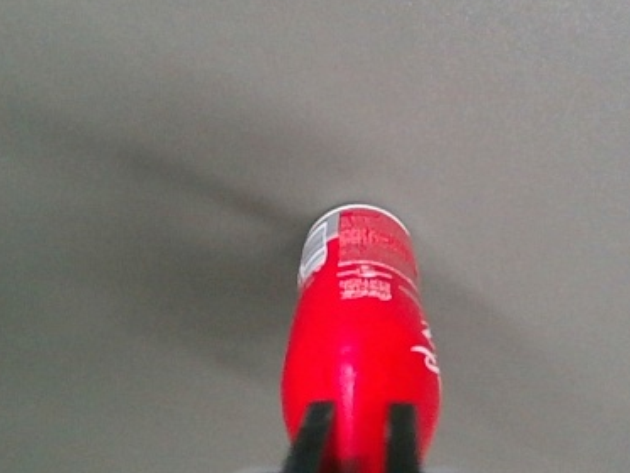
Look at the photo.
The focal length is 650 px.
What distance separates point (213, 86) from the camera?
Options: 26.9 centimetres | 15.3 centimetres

26.9 centimetres

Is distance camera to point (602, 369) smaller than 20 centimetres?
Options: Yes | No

No

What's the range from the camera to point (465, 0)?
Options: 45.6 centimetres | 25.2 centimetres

25.2 centimetres

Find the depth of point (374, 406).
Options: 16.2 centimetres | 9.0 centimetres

16.2 centimetres

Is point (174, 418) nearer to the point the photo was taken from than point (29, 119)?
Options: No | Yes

No

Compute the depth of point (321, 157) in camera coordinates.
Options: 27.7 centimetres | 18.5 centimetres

27.7 centimetres

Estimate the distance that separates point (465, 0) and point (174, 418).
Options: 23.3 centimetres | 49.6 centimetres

23.3 centimetres

